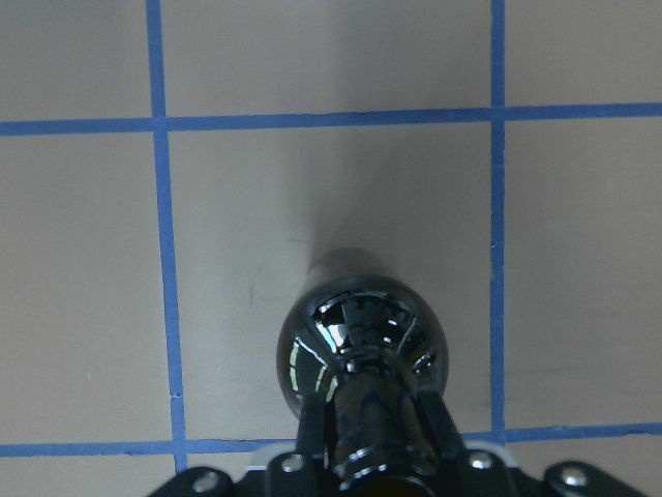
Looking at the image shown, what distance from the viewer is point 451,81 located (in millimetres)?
336

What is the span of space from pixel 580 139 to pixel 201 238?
0.922ft

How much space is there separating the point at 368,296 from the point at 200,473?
0.098 meters

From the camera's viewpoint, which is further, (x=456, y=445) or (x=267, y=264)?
(x=267, y=264)

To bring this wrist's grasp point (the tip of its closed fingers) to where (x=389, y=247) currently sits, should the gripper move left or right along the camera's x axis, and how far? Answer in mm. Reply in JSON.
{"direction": "right", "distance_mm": 27}

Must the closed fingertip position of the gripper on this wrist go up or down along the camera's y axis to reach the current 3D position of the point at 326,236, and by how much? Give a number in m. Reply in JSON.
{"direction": "up", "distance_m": 0.066}

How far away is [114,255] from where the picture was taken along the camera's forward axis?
1.125 ft

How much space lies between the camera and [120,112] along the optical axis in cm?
33.2

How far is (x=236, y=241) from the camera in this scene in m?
0.344

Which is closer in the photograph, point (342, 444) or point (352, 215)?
point (342, 444)

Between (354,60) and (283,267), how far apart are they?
0.154 metres

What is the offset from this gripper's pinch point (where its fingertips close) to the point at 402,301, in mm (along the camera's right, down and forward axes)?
(15, -37, 32)

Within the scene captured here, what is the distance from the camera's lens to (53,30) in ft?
1.066

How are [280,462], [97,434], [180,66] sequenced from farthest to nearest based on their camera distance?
[97,434]
[180,66]
[280,462]

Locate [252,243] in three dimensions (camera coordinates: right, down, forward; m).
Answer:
(-0.060, -0.003, 0.345)

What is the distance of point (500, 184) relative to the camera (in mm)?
344

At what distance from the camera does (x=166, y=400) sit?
355 mm

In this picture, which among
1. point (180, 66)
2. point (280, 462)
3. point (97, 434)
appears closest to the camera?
point (280, 462)

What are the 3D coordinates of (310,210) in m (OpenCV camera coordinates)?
(-0.018, -0.026, 0.343)

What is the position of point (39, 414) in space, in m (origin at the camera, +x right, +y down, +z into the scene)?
(-0.220, 0.124, 0.354)

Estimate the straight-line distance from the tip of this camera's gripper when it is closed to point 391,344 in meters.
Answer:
0.031

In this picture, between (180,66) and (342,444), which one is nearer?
(342,444)

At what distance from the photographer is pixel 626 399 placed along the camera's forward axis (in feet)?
1.194

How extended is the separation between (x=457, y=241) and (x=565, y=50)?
0.153 m

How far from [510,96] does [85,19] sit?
0.299m

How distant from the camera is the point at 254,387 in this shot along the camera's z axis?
356 millimetres

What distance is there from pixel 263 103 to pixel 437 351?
8.61 inches
